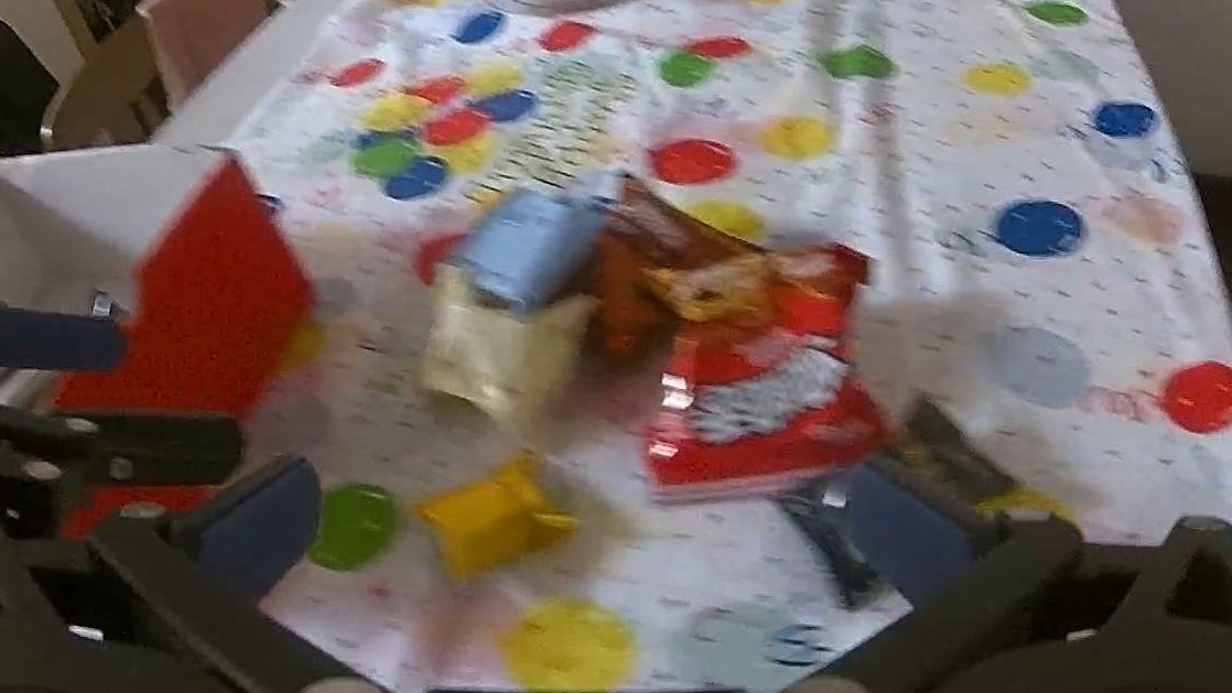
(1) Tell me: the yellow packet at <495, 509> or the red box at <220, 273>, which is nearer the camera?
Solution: The yellow packet is closer to the camera.
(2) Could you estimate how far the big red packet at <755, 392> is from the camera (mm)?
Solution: It's roughly 316mm from the lens.
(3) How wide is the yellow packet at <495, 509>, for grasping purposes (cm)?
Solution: Best guess: 5.1cm.
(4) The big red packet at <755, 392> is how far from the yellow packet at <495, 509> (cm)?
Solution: Roughly 11.1cm.
